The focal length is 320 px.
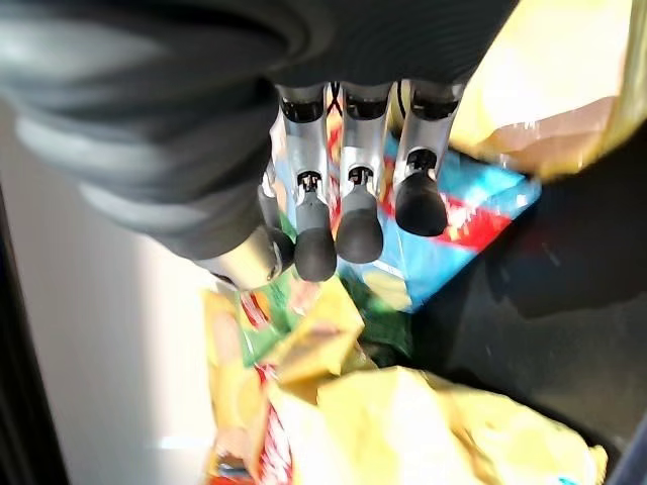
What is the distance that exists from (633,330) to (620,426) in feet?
0.104

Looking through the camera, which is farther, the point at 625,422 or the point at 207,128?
the point at 625,422

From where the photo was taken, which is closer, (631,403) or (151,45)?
(151,45)

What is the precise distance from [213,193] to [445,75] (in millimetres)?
60

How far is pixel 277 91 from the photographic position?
59mm

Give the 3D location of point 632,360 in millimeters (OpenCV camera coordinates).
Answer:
(104, 33, 101)

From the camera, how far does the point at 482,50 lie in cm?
6.9

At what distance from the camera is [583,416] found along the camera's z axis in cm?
11.1

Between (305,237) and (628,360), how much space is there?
0.372 ft

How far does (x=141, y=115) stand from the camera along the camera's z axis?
0.145 feet

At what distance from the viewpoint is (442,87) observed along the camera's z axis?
93 mm

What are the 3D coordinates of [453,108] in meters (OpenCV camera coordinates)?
(0.047, -0.049, 0.105)

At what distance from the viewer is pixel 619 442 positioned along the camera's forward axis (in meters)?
0.102

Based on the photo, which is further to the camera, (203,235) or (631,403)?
(631,403)

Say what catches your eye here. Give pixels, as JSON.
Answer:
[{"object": "blue snack bag", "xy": [460, 226]}]

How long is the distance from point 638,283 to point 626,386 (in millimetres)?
34

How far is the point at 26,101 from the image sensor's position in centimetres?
4.1

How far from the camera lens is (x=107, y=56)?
0.038m
